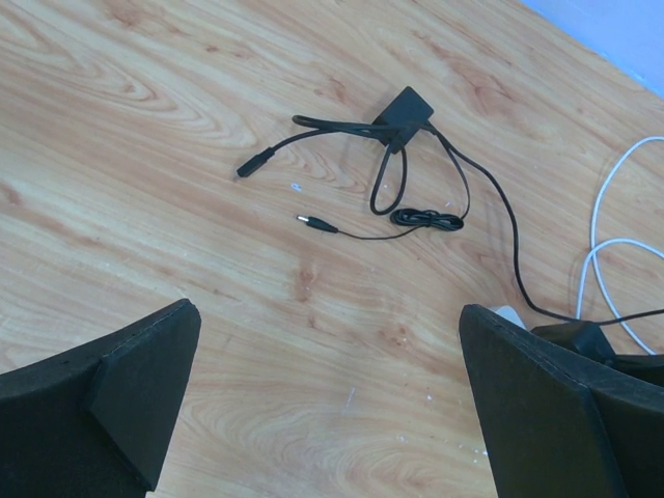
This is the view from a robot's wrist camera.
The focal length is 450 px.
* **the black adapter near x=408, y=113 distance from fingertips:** 11 inches.
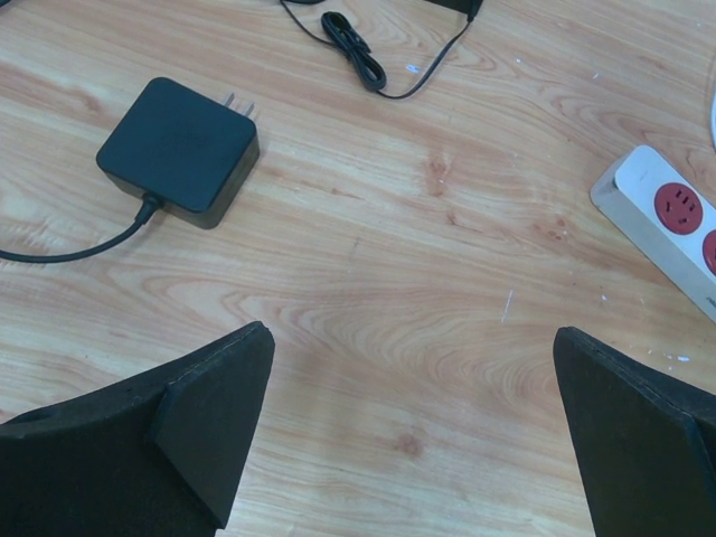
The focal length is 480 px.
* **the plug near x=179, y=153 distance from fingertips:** 7 inches.
